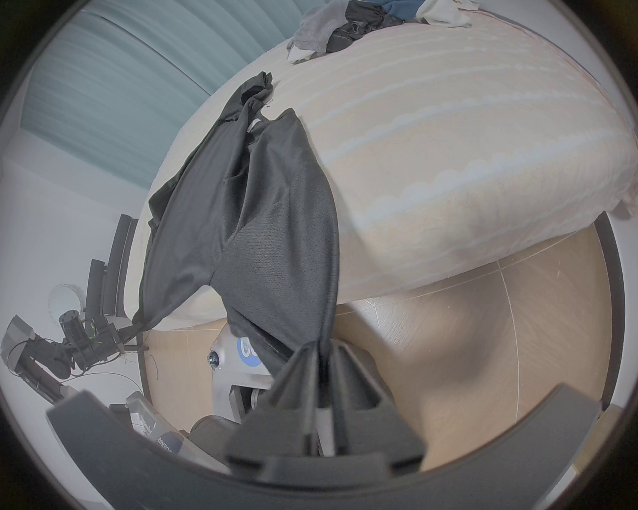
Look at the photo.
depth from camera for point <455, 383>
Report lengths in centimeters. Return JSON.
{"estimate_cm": 31.6}
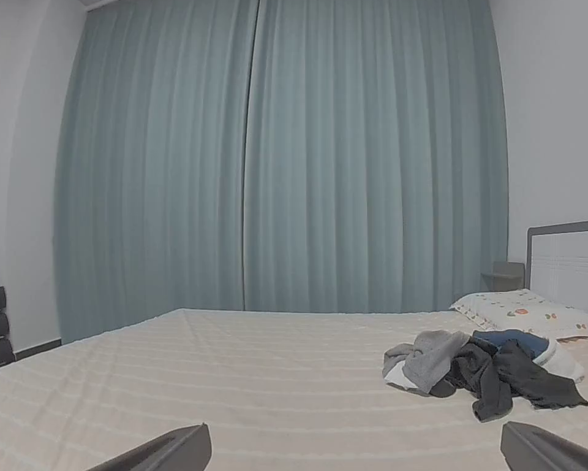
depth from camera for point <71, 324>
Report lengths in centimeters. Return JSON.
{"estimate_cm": 227.6}
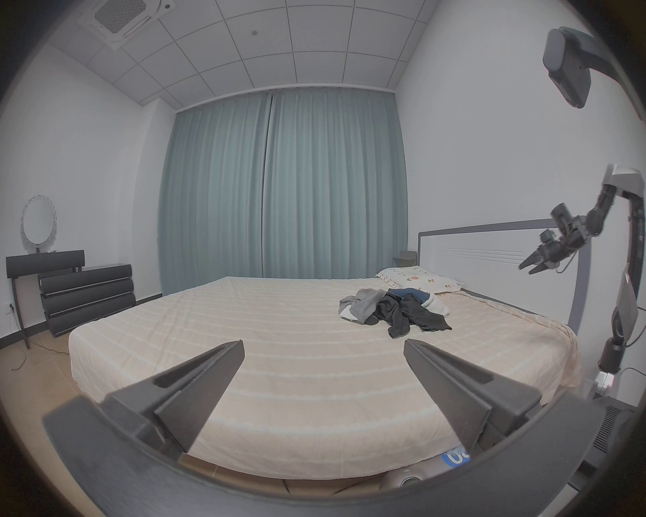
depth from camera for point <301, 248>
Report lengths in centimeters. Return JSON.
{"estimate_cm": 193.5}
